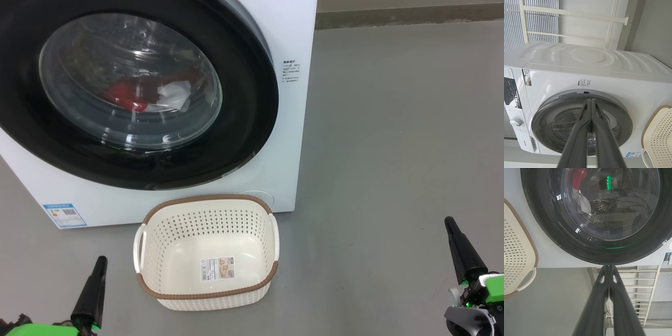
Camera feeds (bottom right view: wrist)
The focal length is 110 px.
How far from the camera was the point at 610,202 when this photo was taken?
1.560 ft

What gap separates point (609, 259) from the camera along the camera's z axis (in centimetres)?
45.0

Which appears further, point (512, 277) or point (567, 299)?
point (567, 299)

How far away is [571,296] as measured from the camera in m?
1.17

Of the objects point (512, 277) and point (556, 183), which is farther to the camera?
point (512, 277)

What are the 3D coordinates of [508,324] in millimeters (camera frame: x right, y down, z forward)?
(-355, 326, 539)

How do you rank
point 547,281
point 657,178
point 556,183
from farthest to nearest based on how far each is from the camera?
point 547,281 → point 556,183 → point 657,178

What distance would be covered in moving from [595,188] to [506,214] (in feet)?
1.11

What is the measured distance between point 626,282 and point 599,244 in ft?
5.61

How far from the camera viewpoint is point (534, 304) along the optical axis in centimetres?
70.3

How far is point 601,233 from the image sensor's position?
0.46 metres

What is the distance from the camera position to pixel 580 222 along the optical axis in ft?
1.52

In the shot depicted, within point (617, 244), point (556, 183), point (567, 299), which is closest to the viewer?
point (556, 183)

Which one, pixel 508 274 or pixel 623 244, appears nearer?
pixel 623 244

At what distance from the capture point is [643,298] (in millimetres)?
2042

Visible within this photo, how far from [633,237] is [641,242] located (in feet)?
0.11

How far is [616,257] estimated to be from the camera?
1.448ft

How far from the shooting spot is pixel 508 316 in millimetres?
544

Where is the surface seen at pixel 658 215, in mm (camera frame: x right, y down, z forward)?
(231, -119, 339)

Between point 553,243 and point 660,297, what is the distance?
8.205 feet

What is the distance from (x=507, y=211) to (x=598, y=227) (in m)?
0.33

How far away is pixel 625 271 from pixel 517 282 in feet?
5.41

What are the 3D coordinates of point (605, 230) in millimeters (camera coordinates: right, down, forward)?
(74, -87, 467)
